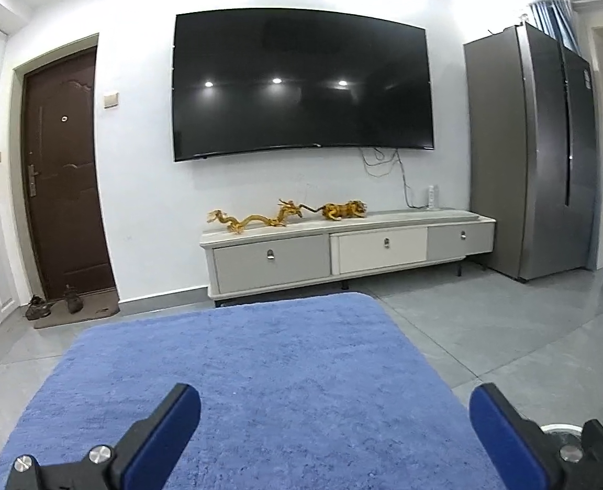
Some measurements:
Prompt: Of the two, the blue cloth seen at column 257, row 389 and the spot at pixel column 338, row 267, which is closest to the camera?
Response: That's the blue cloth seen at column 257, row 389.

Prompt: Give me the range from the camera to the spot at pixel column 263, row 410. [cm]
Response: The depth is 31.9 cm.

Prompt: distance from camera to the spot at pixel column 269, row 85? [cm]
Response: Estimated at 161.2 cm.

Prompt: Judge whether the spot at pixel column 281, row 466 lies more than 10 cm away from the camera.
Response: yes

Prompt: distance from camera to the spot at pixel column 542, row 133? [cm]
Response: I'd say 148.9 cm.

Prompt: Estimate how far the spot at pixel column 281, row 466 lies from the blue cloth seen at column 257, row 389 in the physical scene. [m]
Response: Just about 0.123 m.

